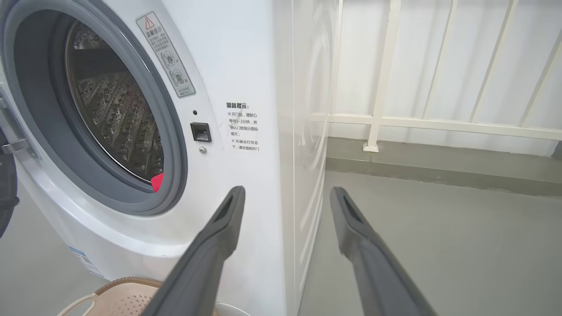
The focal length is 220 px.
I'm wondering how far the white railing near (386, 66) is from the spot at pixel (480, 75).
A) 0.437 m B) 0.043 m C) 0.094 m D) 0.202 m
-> A
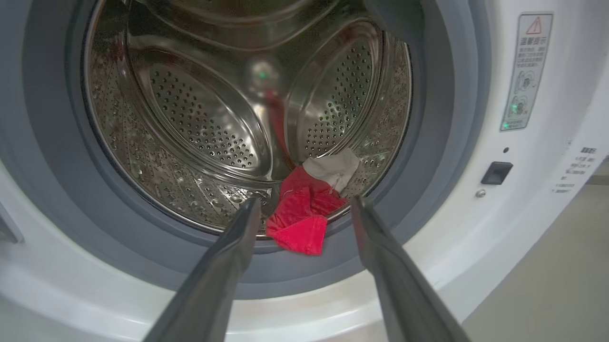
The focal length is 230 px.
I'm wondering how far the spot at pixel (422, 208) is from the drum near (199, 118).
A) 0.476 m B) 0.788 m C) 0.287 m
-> A
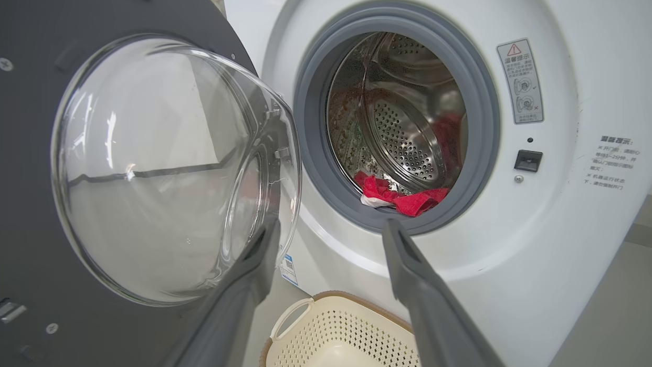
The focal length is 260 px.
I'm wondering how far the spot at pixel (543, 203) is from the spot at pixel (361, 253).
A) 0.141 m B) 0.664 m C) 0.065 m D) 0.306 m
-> D
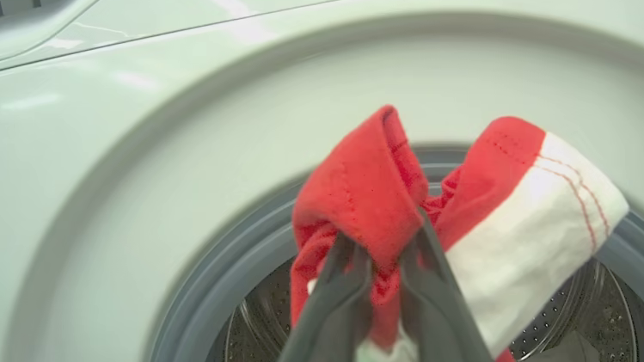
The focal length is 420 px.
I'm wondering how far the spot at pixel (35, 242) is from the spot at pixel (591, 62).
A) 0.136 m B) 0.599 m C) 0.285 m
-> C
